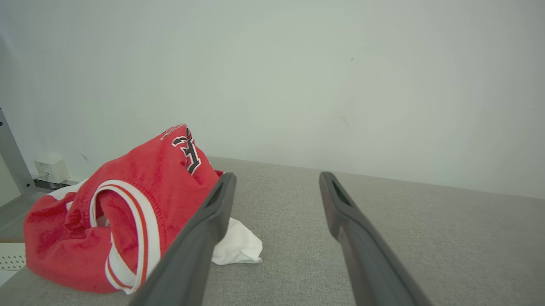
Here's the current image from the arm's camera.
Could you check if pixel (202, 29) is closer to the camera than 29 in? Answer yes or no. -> yes
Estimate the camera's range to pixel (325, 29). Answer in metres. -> 0.524 m
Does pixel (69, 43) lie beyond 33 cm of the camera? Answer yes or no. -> yes
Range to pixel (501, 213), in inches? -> 14.6 in
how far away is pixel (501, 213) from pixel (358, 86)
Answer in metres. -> 0.418 m
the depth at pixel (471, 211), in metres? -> 0.362 m
